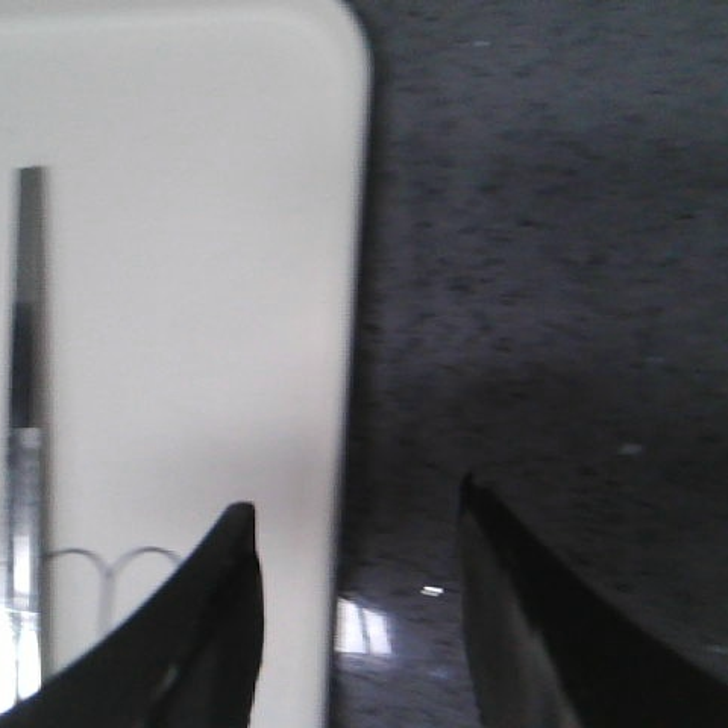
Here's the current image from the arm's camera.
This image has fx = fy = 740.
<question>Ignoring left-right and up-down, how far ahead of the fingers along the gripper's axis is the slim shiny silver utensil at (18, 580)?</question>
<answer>The slim shiny silver utensil at (18, 580) is 3 in ahead.</answer>
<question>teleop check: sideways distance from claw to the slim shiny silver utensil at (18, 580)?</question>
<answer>Close to 4 in to the left.</answer>
